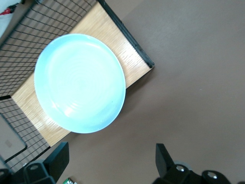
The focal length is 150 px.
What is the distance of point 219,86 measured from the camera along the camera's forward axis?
38.7 centimetres

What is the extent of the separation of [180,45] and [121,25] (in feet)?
0.66

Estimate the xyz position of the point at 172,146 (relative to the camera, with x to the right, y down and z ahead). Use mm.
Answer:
(149, 161, 444)

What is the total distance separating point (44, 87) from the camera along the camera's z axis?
306 millimetres

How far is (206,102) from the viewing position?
0.40 m

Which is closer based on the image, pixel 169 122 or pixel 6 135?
pixel 169 122

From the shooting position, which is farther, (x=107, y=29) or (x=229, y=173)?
(x=229, y=173)

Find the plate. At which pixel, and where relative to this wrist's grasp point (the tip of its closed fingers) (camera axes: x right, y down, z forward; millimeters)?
[79, 82], offset (-78, -81, 137)

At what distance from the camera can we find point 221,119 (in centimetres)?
39.9

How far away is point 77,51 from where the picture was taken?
284 mm

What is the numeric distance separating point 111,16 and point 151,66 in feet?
0.37

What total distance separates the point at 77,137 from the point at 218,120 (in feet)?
1.45

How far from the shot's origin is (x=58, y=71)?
0.30 metres

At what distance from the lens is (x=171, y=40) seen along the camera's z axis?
0.39 m

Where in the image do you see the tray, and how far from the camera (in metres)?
(132, 65), 0.272 metres

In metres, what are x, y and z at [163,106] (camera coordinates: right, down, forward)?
(0.115, 0.041, 0.430)

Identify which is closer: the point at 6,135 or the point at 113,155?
the point at 113,155

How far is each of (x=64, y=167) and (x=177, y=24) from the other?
1.314 feet

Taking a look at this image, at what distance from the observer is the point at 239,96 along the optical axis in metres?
0.38
